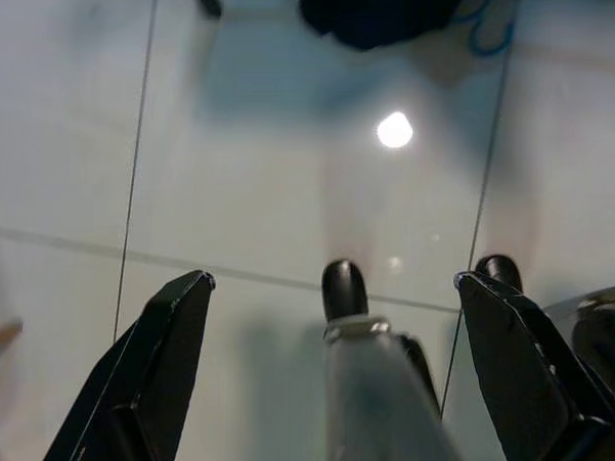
What's the range from the camera to the surface at column 542, row 256? Reply in plain English. -> Close to 62.3 cm.
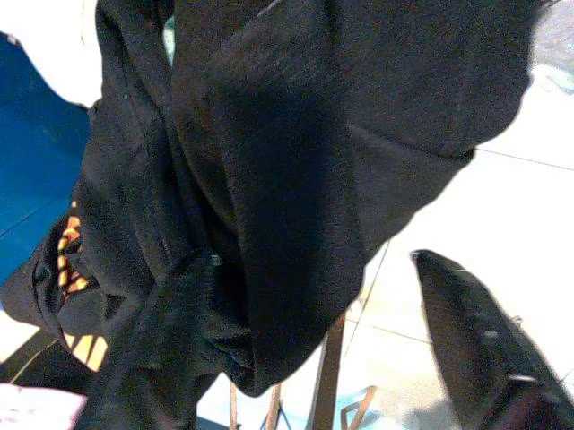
What's the range from the camera to the surface at column 239, row 269? Reply in plain English. -> Close to 11.5 cm.
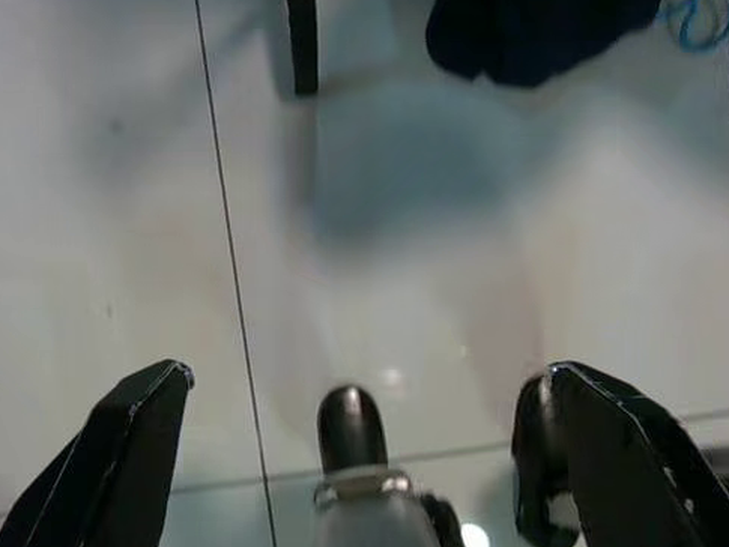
What's the range from the camera to the surface at column 218, row 346? Reply in plain English. -> Close to 61.3 cm.
